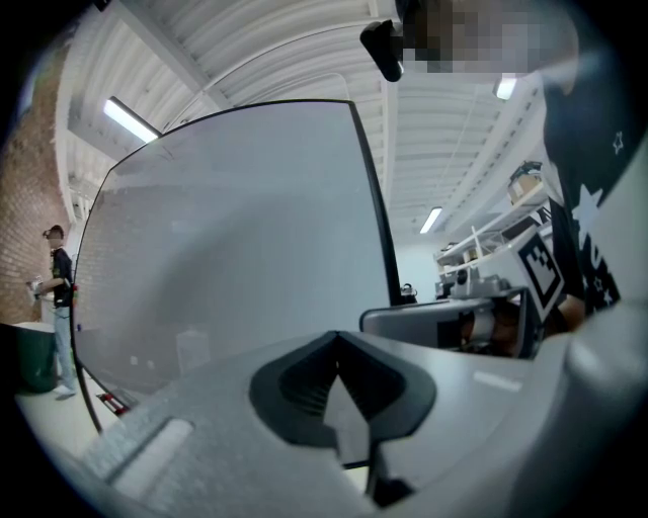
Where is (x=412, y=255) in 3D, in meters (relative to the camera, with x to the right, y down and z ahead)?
(2.147, -0.032, 3.537)

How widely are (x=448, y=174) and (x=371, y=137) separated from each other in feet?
4.65

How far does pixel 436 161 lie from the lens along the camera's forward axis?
1589mm

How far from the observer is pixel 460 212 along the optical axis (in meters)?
2.67

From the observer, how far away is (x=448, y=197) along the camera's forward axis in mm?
2338

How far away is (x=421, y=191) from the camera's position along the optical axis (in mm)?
2245

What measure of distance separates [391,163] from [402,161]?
26.4cm

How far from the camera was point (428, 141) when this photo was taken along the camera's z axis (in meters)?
1.32

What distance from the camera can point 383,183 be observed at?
6.879 ft

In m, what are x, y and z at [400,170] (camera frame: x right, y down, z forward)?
(1.019, -1.201, 1.835)

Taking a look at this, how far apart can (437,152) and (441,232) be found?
2700 mm

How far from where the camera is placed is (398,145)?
1443 mm

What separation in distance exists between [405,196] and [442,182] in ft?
2.22

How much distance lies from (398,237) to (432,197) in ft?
4.91

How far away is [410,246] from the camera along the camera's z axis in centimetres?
361.3

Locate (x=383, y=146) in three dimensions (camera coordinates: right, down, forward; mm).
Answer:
(655, -1291, 1490)

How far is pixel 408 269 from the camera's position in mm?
3471
